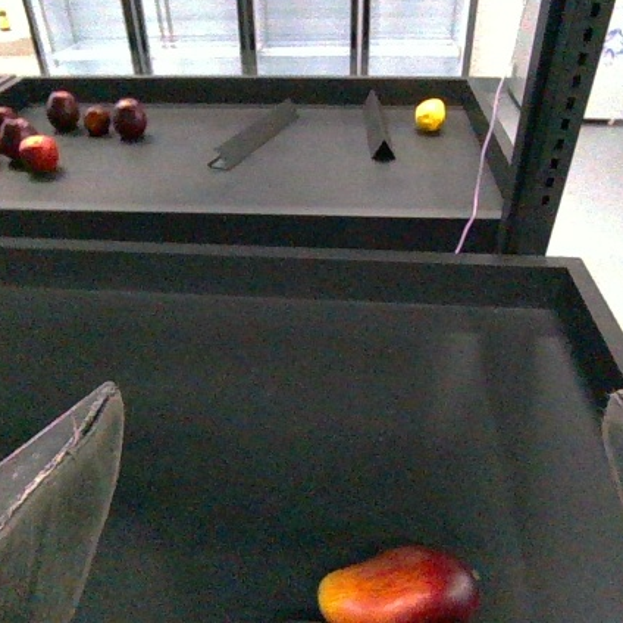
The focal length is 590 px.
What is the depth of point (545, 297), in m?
0.79
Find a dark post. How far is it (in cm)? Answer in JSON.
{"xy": [572, 81], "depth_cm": 65.1}
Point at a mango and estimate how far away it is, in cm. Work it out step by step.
Location: (401, 587)
Edges: (319, 584), (476, 584)
Apparent span = 476 - 319 = 157 px
Physical span ≈ 12.1 cm
Distance = focal length × physical span / apparent span = 590 × 12.1 / 157 = 45.5 cm
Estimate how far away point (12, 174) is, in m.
1.17
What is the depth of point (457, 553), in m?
0.49
